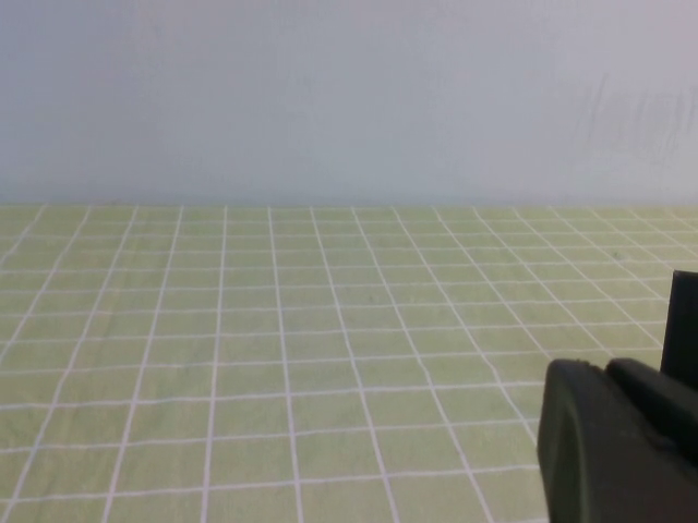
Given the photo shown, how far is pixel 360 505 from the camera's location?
355 mm

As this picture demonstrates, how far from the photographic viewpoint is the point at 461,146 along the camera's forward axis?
0.77 m

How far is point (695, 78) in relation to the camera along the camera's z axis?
77.0cm

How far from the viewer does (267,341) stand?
50.4 centimetres

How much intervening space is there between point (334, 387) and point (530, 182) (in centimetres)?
46.6

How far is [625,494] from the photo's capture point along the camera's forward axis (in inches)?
2.66

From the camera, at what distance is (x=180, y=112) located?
2.327 feet

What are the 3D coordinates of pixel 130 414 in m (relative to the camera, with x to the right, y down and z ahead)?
(-0.135, 0.091, 0.417)

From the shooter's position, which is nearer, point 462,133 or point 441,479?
point 441,479

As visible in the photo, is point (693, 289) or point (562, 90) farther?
point (562, 90)

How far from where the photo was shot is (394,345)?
507 mm

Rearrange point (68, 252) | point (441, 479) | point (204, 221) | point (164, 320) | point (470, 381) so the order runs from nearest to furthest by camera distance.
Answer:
point (441, 479) < point (470, 381) < point (164, 320) < point (68, 252) < point (204, 221)

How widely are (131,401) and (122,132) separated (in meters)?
0.38

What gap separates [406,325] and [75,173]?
16.56 inches

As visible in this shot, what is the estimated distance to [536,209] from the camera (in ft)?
2.69

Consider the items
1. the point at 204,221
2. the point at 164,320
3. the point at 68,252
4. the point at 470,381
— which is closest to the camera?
the point at 470,381

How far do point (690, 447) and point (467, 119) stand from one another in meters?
0.71

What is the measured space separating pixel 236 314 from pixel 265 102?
0.28 meters

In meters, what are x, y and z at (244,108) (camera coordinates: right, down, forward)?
(-0.109, -0.177, 0.716)

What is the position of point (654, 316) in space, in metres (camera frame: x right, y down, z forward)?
(0.268, 0.039, 0.574)

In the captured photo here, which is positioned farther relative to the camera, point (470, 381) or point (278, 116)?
point (278, 116)

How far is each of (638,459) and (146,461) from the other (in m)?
0.35

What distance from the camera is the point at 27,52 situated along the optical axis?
658mm
